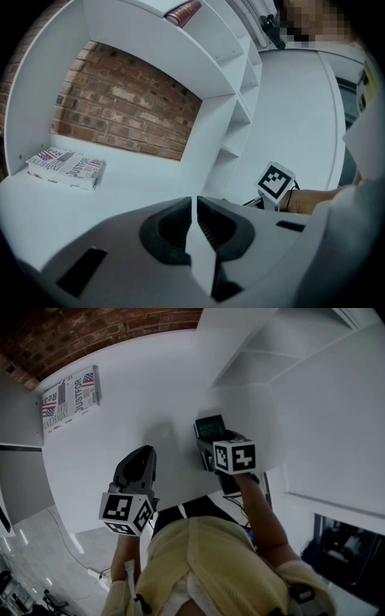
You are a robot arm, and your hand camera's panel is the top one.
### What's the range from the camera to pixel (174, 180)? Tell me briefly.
Pixel (174, 180) appears at a camera distance of 17.6 inches.

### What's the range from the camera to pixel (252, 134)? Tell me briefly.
Pixel (252, 134) appears at a camera distance of 31.4 inches.

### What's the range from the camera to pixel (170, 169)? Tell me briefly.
Pixel (170, 169) appears at a camera distance of 20.7 inches.

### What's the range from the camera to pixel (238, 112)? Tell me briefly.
Pixel (238, 112) appears at a camera distance of 19.1 inches.

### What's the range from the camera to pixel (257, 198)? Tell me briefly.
Pixel (257, 198) appears at a camera distance of 6.2 inches.

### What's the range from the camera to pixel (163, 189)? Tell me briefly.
Pixel (163, 189) appears at a camera distance of 13.3 inches.

